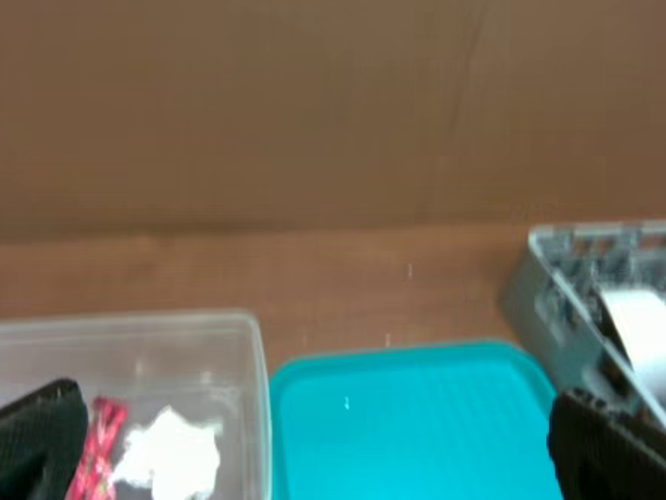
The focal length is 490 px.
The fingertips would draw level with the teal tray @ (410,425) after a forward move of 28 cm.
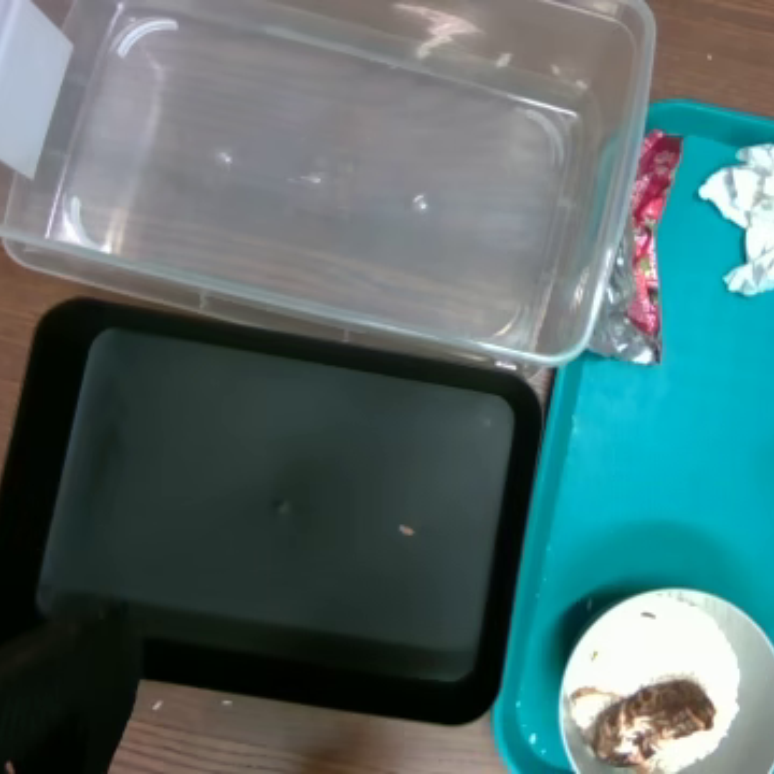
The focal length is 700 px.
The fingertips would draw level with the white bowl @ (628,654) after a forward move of 21 cm.
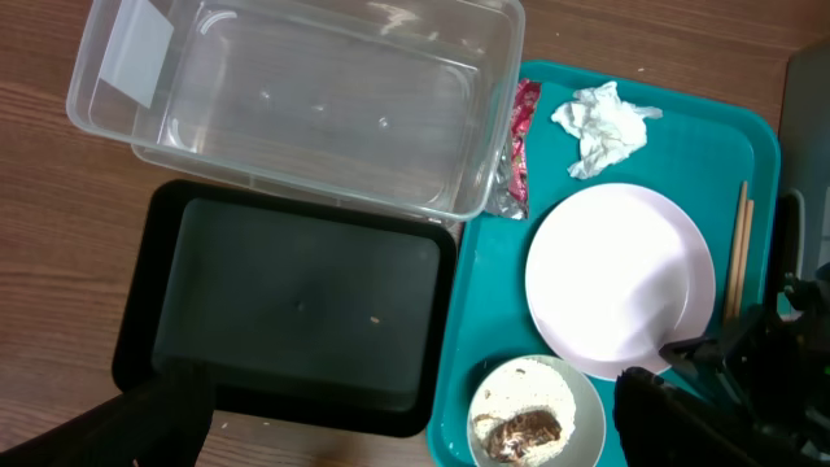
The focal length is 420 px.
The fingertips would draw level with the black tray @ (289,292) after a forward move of 26 cm.
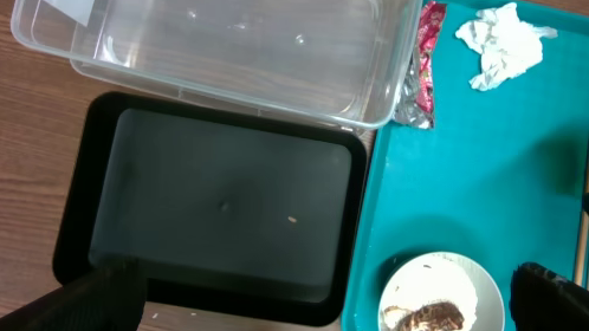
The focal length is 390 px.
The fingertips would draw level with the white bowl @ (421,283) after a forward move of 22 cm.
